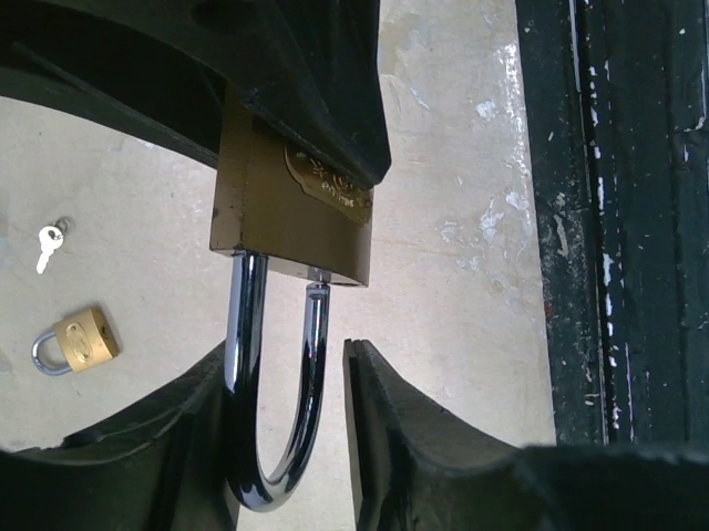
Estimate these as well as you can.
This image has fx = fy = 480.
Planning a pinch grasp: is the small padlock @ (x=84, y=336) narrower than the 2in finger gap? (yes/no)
yes
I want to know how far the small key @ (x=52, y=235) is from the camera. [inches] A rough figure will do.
roughly 13in
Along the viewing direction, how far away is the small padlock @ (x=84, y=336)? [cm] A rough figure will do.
roughly 32cm
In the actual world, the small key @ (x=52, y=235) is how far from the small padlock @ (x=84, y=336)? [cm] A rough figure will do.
roughly 7cm
